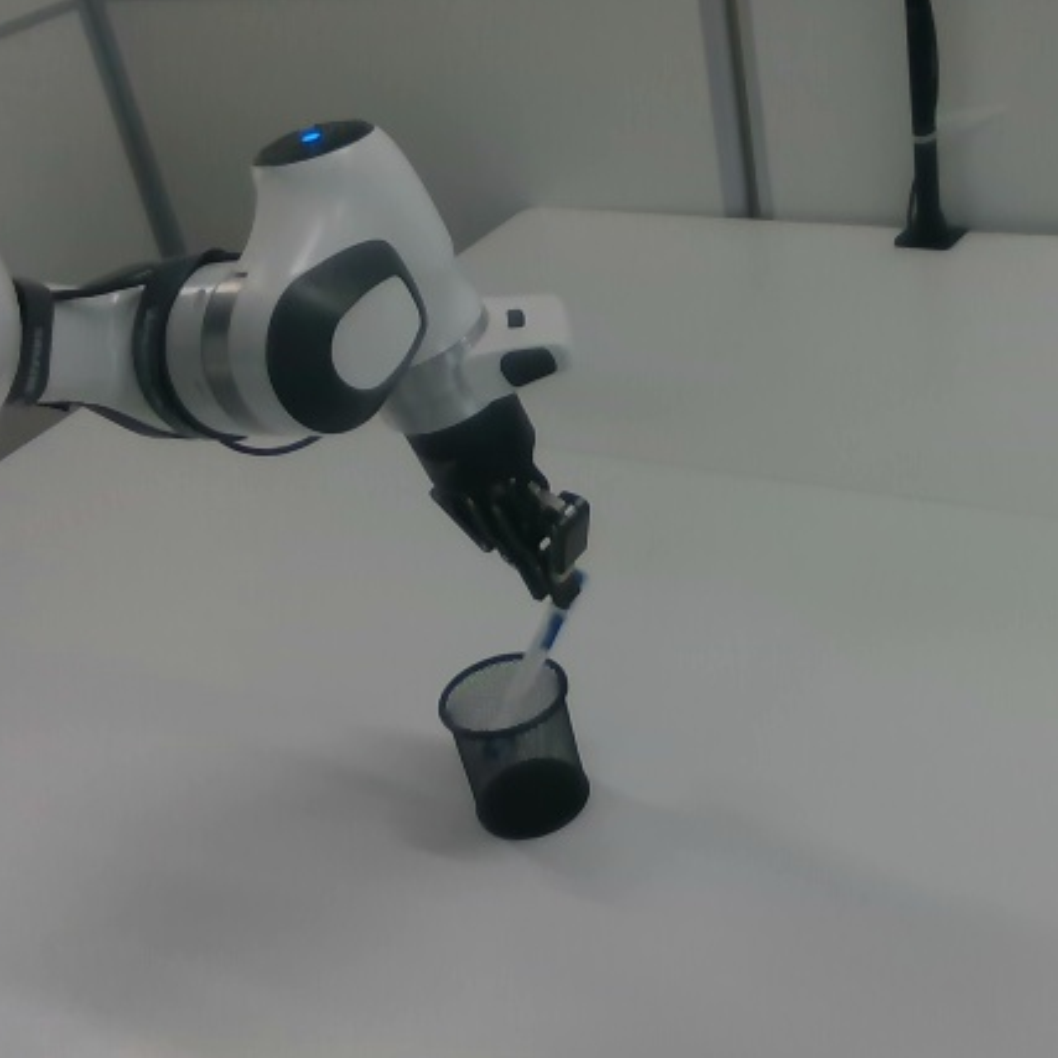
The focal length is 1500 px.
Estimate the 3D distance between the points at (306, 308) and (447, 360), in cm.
12.0
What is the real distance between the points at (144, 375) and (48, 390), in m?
0.055
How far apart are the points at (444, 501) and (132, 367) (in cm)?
25.7
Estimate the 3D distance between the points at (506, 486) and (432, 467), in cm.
4.9
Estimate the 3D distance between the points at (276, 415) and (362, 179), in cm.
13.7
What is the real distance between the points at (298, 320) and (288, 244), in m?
0.048
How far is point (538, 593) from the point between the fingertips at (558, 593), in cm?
1.4
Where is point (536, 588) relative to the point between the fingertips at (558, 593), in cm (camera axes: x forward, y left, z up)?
-0.2, 1.5, 0.4
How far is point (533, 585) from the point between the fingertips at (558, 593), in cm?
1.8
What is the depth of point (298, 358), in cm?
77.4
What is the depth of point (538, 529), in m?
0.998
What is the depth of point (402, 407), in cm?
89.8
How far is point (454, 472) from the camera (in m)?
0.936
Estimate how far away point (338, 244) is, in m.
0.804
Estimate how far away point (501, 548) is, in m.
1.026
